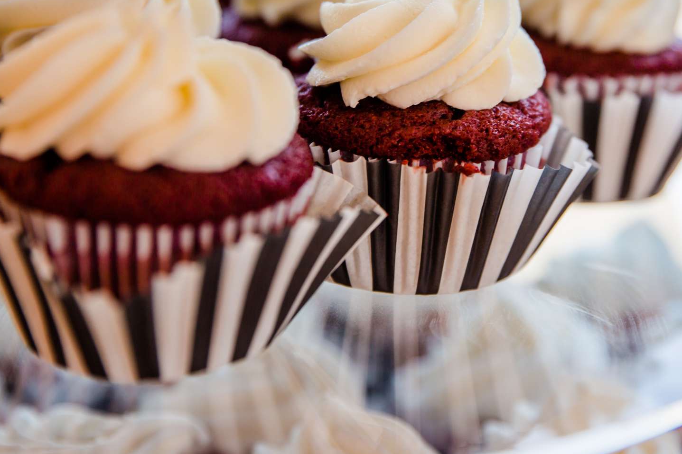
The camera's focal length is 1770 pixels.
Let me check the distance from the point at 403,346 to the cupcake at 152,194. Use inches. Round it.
3 in

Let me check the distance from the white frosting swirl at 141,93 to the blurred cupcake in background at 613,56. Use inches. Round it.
6 in

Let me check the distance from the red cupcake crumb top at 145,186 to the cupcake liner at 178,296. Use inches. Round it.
1 in

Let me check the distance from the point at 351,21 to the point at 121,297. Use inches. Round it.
3 in

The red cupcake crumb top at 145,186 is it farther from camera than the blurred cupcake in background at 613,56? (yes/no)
no

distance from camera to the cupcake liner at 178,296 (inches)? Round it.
14 in

